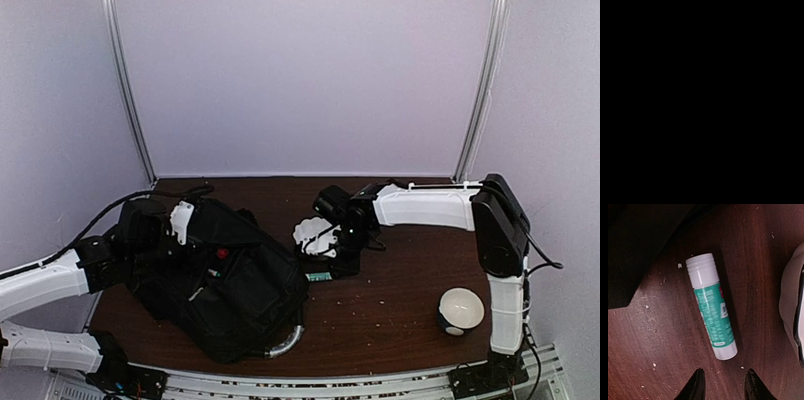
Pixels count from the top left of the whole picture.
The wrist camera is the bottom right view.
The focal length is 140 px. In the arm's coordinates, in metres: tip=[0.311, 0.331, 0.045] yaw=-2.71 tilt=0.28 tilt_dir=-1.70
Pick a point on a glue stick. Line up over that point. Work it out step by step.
Glue stick: at (711, 306)
Spot straight below the gripper: (721, 362)
Offset right in the image ≈ -0.007 m
Offset up in the image ≈ 0.050 m
Image right, in the arm's axes = (cos(yaw), sin(yaw)) = (cos(-2.71), sin(-2.71)) = (-0.908, -0.418)
Image up, in the arm's axes = (-sin(yaw), cos(yaw)) = (0.418, -0.908)
Move = offset right · image right + offset up · image up = -0.007 · (-0.908, -0.418) + 0.050 · (0.418, -0.908) = (0.027, -0.042) m
Target = tip + move = (0.311, 0.331) + (0.027, -0.042) = (0.338, 0.289) m
Length of the move = √(0.027² + (-0.042)²) = 0.050 m
Already lined up (within 0.02 m)? 0.050 ≥ 0.02, so no
